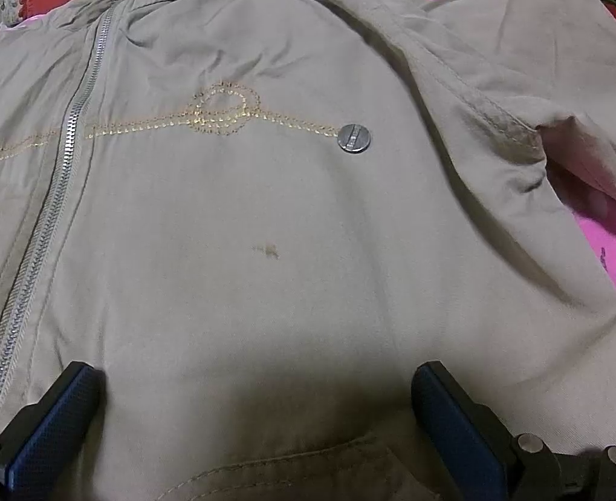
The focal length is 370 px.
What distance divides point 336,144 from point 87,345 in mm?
124

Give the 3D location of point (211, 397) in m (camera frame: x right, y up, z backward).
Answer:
(-0.026, -0.041, -0.095)

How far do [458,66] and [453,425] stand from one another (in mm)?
131

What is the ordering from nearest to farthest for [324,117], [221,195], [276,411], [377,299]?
[276,411]
[377,299]
[221,195]
[324,117]

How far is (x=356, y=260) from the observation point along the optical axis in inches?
4.81

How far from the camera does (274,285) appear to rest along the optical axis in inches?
4.53

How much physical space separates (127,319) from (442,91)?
143 mm

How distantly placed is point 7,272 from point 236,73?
0.143 meters

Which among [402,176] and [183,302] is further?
[402,176]

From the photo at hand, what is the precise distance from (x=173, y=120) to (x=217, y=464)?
149 mm

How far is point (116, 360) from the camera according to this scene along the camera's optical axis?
0.098 m

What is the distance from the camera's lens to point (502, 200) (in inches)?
4.85

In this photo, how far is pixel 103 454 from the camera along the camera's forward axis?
0.083 metres

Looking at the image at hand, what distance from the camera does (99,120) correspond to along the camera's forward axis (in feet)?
0.539

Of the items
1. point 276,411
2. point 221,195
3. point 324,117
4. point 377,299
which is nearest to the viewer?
point 276,411

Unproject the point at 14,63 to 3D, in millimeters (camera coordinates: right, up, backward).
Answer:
(-212, 145, -187)

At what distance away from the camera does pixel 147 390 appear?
3.73 inches

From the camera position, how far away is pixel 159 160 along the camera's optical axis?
149 mm

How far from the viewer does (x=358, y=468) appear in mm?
89

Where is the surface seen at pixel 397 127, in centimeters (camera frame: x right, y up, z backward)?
(4.1, 5.4, -15.6)

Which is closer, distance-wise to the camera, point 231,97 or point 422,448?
point 422,448

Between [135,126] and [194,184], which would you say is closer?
[194,184]

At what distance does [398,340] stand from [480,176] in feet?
0.222
